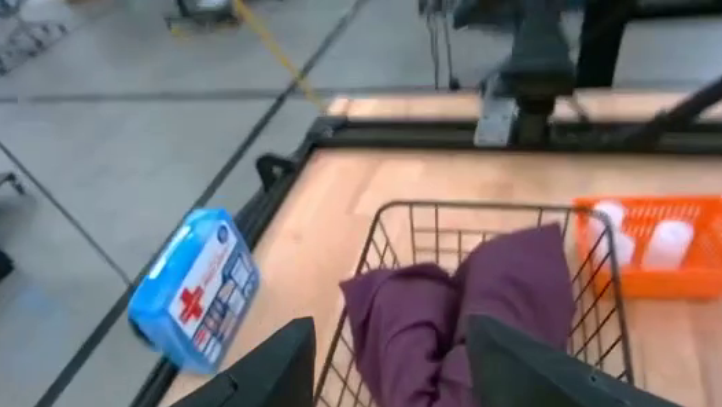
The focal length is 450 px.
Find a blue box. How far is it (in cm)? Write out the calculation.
Position in the image: (199, 286)
Edges: (162, 351), (239, 235)
Size in the image = √((239 − 162)² + (351 − 235)²) = 139 px
Actual size ≈ 15.7 cm
Distance from the camera = focal length × actual size / size in the image = 450 × 15.7 / 139 = 50.8 cm
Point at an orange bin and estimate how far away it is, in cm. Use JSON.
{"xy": [721, 263], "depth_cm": 46.7}
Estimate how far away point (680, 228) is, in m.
0.45
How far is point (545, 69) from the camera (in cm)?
57.6
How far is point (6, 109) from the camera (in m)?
3.69
